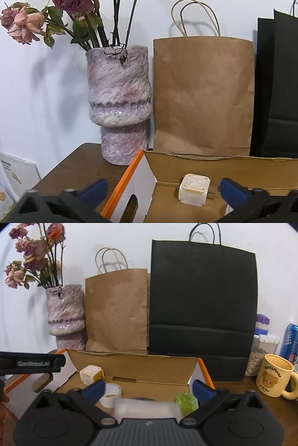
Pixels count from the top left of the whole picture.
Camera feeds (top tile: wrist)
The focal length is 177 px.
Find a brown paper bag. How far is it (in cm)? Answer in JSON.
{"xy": [203, 91], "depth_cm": 32.0}
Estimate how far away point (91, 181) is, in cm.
31.1
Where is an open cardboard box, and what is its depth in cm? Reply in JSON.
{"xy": [224, 164], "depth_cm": 27.3}
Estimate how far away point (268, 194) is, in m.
0.087
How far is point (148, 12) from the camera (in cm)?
32.8
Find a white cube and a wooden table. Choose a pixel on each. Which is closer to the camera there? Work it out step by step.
White cube: at (194, 189), depth ≈ 24.8 cm
Wooden table: at (80, 167), depth ≈ 35.5 cm
Comparison: 24.8 < 35.5
Closer: white cube
